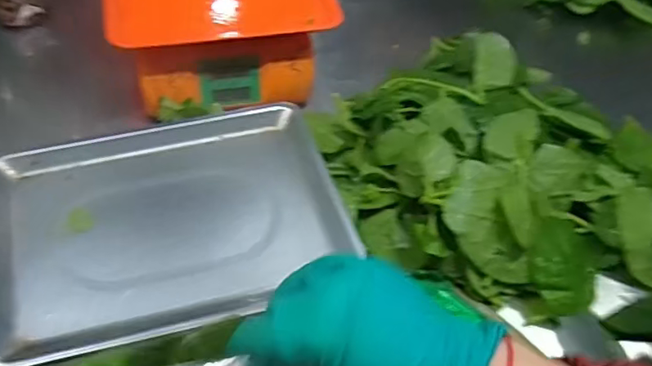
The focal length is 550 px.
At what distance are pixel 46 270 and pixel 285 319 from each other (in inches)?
12.33

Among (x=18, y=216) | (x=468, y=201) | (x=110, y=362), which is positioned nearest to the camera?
(x=110, y=362)

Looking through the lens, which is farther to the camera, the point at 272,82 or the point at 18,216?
the point at 272,82

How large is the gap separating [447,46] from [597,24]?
1.030ft

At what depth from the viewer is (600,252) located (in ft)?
2.155

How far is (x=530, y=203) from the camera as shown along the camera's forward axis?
24.62 inches

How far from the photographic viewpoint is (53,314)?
0.445 meters

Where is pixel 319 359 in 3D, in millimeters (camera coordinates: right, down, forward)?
(-4, 83, 252)

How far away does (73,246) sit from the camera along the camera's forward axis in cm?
49.0

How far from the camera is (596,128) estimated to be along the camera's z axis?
78.1 centimetres

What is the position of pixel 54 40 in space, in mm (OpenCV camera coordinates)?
(-433, -227, 835)

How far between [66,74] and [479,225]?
0.664 metres

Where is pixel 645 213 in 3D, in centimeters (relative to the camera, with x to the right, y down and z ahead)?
(36.6, 3.9, 69.9)

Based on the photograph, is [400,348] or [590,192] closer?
[400,348]

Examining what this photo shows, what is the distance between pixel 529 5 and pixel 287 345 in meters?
0.865

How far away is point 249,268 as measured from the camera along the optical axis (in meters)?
0.511

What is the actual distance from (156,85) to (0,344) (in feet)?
1.254

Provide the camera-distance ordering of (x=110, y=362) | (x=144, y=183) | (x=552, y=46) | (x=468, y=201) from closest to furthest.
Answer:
(x=110, y=362) < (x=144, y=183) < (x=468, y=201) < (x=552, y=46)

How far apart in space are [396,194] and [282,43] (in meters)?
0.245

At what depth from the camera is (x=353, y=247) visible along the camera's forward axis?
20.39 inches

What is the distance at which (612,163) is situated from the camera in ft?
2.429

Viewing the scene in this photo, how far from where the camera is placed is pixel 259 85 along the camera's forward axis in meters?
0.733

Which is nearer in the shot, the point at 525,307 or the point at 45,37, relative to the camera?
the point at 525,307
